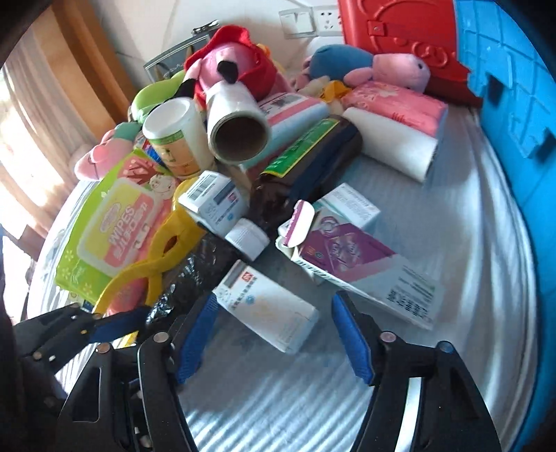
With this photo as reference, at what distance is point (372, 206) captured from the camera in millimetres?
126

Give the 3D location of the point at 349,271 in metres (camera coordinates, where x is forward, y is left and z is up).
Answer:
(0.099, -0.036, -0.016)

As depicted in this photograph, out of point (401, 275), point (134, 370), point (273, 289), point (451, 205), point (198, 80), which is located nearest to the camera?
point (134, 370)

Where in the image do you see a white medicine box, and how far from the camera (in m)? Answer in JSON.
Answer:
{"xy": [267, 310], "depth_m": 0.115}

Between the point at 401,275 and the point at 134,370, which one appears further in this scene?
the point at 401,275

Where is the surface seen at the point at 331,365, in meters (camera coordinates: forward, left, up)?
(0.114, -0.036, -0.080)

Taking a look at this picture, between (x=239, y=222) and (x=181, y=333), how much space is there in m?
0.087

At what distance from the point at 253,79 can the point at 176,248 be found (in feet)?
0.606

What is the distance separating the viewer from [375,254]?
0.329ft

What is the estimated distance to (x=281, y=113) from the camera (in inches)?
7.21

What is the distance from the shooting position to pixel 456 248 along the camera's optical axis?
0.123m

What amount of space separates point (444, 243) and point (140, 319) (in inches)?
9.55

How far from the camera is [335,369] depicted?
0.112 metres

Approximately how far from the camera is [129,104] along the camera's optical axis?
1.835 feet

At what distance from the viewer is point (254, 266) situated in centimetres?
16.4

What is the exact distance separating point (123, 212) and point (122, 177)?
0.040 meters

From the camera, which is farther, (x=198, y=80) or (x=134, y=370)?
(x=198, y=80)

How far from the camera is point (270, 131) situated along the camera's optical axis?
0.141m
